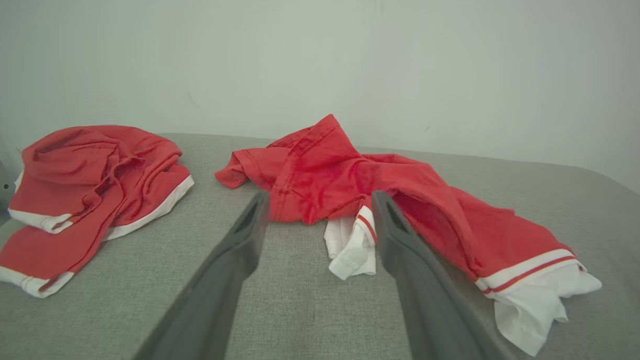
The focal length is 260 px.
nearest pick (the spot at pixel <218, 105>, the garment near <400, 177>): garment near <400, 177>
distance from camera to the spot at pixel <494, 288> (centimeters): 20
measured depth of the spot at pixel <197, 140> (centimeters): 42
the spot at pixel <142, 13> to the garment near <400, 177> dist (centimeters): 57
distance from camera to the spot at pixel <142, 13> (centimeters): 47
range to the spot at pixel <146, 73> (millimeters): 526
